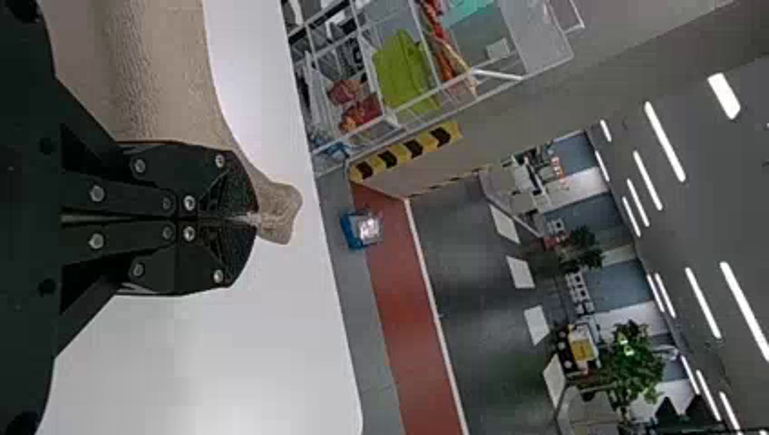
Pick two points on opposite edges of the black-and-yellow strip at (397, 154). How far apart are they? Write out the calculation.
Physical size ≈ 80.1 cm
Edge pixels: (350, 176), (457, 128)
Apparent size = sqrt((457 - 350)^2 + (176 - 128)^2) = 117 px
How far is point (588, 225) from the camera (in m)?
10.703
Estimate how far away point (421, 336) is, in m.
2.877
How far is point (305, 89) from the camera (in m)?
2.299
